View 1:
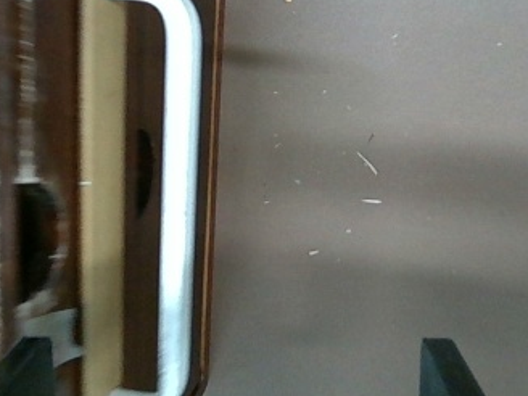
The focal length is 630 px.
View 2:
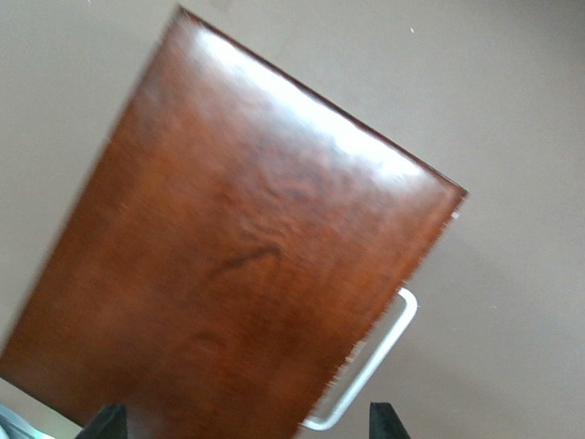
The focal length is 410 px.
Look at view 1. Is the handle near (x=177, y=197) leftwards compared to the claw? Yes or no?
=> Yes.
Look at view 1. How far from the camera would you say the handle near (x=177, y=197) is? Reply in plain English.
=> I'd estimate 205 millimeters.
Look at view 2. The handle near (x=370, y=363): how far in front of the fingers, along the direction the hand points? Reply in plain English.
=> Something like 370 millimeters.
